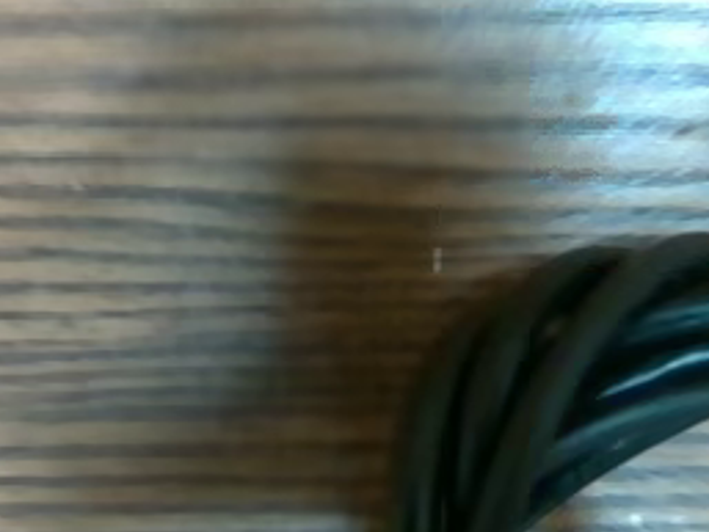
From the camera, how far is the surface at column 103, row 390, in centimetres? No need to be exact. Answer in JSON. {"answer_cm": 11}
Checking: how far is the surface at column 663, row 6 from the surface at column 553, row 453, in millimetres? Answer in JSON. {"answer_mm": 52}
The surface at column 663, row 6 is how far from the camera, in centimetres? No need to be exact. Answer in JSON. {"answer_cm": 10}
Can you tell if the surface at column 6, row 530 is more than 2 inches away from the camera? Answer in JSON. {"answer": true}
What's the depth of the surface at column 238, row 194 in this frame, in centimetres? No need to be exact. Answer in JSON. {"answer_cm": 11}
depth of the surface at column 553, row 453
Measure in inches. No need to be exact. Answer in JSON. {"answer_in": 4}
